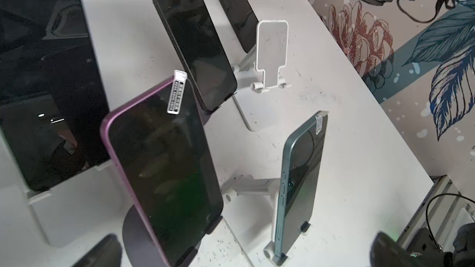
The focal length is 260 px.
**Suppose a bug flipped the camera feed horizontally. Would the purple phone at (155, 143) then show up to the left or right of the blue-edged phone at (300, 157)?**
Right

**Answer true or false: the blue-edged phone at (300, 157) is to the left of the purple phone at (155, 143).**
False

